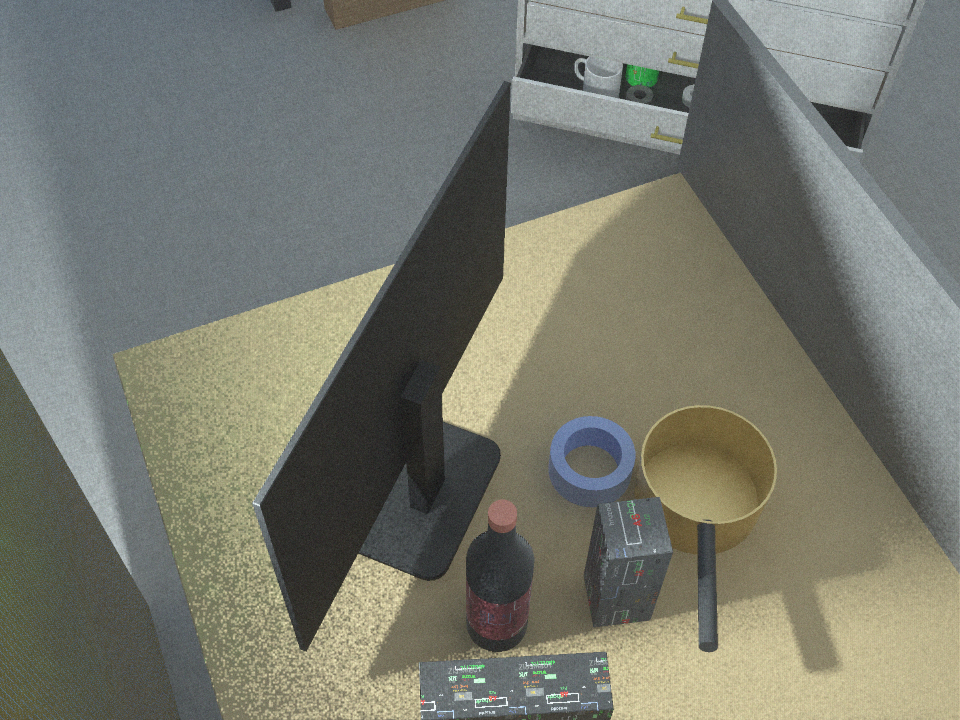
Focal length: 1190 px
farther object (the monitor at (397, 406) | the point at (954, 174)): point at (954, 174)
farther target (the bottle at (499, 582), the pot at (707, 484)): pot
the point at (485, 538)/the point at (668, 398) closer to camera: point at (485, 538)
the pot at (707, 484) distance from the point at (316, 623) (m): 0.6
